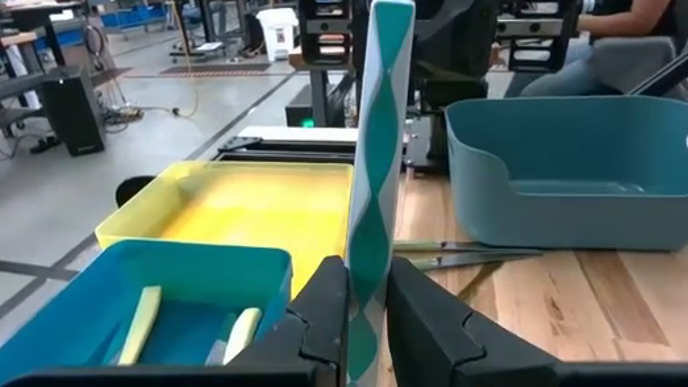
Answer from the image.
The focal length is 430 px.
Check whether the distance from the camera to the spot at (303,20) is below 0.15 m. (yes/no) -> No
From where this photo was taken, how far away is the spot at (205,259) (m)? Reply in plain English. -> Looking through the camera, the spot at (205,259) is about 0.40 m away.
Could you tell me how far apart the spot at (324,82) and the spot at (0,225) really are (m)? Reply in plain English. -> The spot at (324,82) and the spot at (0,225) sit about 2.02 m from each other.
From the camera, how far is the spot at (133,163) (m)? Reply in plain English. -> The spot at (133,163) has a depth from the camera of 2.98 m.
Would the spot at (7,309) be farther from the viewpoint than the spot at (486,90)? (yes/no) -> Yes
What depth does the camera see the spot at (0,225) at (m)? Reply in plain English. -> The spot at (0,225) has a depth from the camera of 2.31 m.
